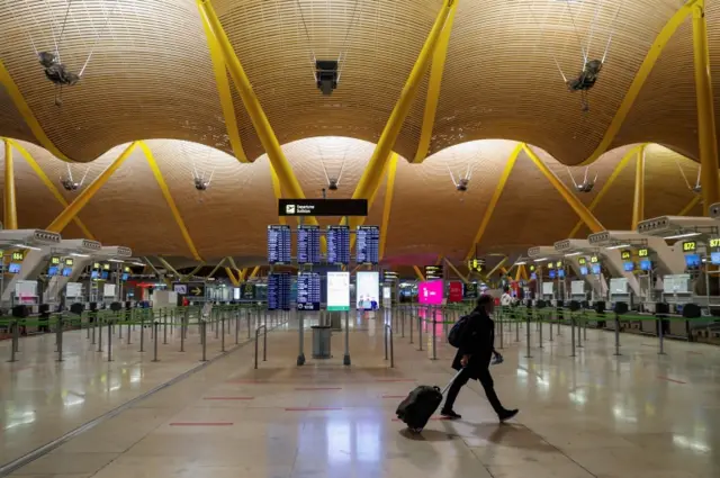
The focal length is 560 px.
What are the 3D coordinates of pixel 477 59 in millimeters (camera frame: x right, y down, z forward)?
(4681, -7167, 22188)

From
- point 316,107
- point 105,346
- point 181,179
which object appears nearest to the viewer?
point 105,346

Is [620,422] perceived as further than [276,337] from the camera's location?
No

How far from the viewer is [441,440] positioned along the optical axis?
19.8 ft

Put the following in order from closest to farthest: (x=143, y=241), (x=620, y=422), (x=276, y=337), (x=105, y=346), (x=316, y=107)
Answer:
(x=620, y=422)
(x=105, y=346)
(x=276, y=337)
(x=316, y=107)
(x=143, y=241)

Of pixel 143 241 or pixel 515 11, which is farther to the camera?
pixel 143 241

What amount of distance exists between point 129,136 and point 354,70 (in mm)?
13100

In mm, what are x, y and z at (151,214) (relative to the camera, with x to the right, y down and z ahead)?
(-18232, -2162, 48688)

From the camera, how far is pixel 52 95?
23.1 metres

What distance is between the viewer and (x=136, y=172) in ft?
139

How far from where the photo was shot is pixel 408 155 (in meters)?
30.0

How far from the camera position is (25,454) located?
5363 millimetres

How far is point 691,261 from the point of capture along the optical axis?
21.4 m

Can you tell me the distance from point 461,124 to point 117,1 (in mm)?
15970

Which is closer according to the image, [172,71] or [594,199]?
[172,71]

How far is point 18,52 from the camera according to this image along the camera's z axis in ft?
67.6

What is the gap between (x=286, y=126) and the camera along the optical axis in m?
26.9

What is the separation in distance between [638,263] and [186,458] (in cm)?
2670

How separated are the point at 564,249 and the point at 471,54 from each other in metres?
15.1

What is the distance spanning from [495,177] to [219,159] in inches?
838

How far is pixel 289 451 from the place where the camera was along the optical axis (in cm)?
555

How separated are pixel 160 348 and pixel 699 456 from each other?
14933 mm

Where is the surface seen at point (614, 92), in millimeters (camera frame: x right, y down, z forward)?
(11010, -6319, 24078)
